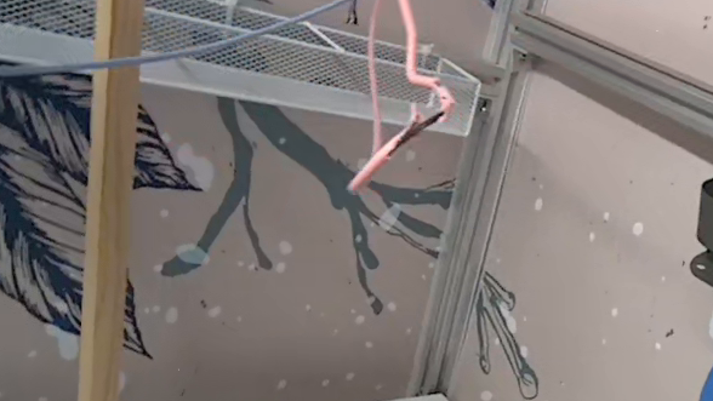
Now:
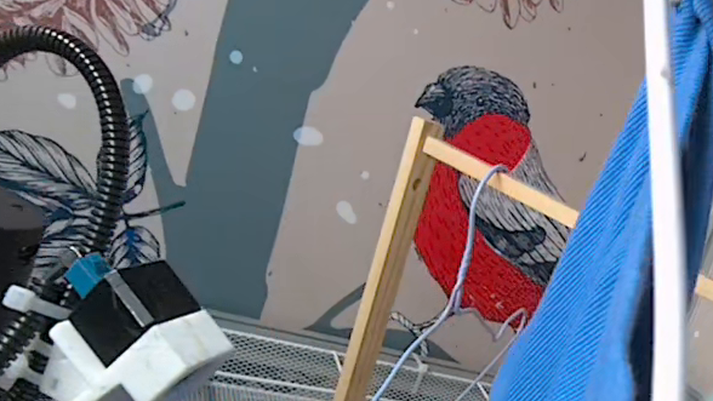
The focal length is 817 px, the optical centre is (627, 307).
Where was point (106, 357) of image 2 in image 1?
out of view
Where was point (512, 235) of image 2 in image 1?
out of view
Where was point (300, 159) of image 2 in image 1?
out of view
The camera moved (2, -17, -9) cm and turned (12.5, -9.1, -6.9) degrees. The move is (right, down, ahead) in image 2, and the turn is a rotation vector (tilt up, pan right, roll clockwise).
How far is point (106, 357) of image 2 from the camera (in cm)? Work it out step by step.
Same point in image 1: out of view, so can't triangulate
Estimated depth ≈ 31.0 cm
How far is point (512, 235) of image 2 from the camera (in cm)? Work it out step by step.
Same point in image 1: out of view, so can't triangulate
Estimated depth ≈ 89.4 cm
